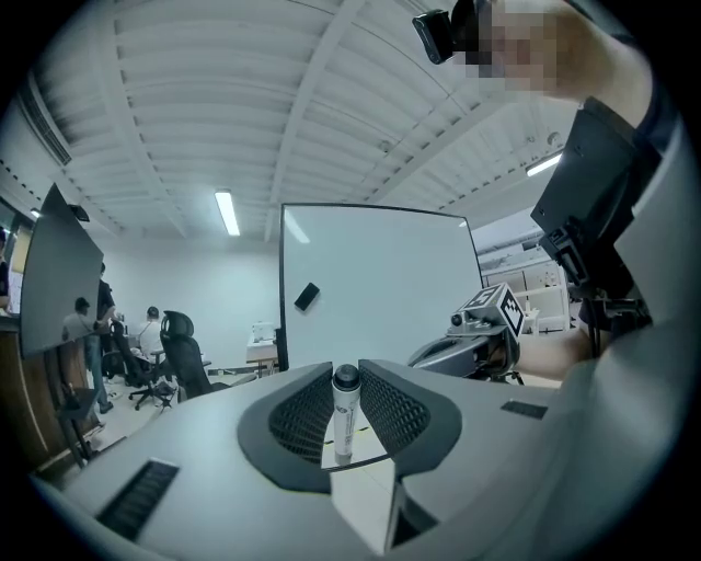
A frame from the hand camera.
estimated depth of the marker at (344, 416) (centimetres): 10.1
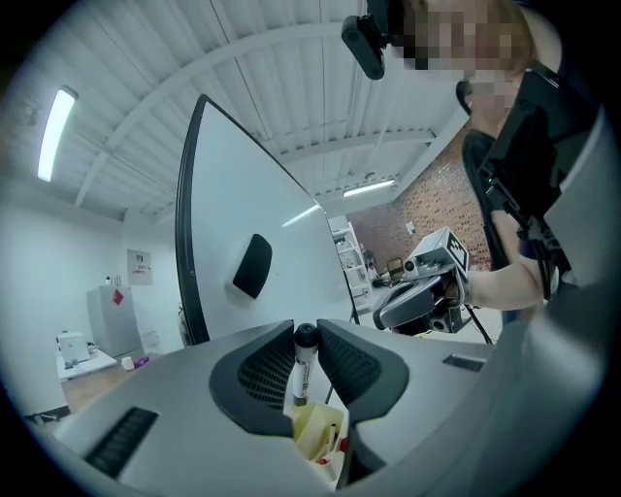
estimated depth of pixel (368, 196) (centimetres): 388.3
